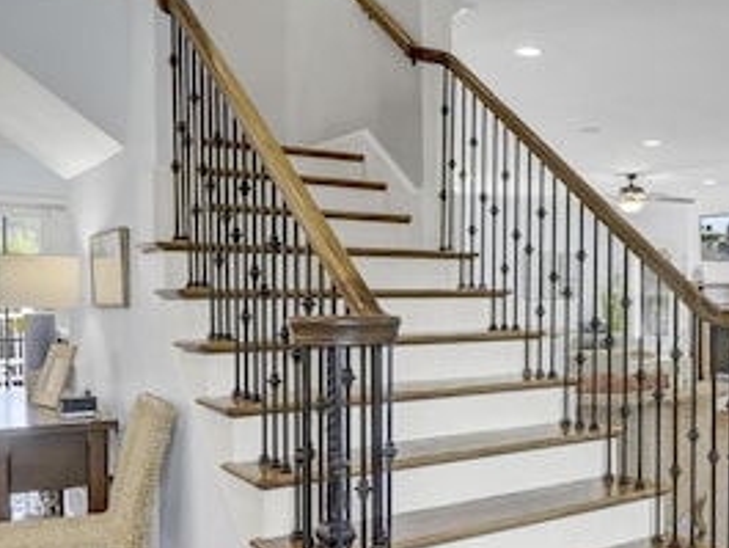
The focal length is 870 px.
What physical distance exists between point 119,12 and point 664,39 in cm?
302

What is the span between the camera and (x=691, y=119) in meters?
7.40

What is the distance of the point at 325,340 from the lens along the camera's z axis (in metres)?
2.09

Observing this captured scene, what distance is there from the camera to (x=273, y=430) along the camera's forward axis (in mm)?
2937

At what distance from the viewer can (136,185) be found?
412cm

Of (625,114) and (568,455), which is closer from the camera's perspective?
(568,455)

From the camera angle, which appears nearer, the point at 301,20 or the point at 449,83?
the point at 449,83

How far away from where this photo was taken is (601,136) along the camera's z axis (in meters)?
8.46

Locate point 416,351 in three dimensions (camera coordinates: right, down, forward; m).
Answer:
(0.23, 0.32, 3.71)

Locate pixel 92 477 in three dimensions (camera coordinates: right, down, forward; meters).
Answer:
(-1.15, 0.90, 4.22)

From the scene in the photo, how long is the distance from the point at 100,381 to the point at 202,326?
1.47 meters

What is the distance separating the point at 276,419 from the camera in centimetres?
293

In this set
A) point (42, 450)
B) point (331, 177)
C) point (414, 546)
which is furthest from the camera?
point (331, 177)

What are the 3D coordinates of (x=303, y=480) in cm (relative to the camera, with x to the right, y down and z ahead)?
(-14, 54, 234)

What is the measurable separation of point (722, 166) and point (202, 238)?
783cm

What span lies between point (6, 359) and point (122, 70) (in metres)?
5.34

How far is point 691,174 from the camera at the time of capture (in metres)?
10.8

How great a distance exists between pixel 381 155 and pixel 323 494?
281cm

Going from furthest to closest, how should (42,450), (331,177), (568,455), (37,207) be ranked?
(37,207), (331,177), (42,450), (568,455)

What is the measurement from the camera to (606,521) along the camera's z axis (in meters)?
3.07

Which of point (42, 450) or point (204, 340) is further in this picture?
point (42, 450)

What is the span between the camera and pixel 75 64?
424cm

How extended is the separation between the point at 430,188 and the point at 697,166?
6639 millimetres
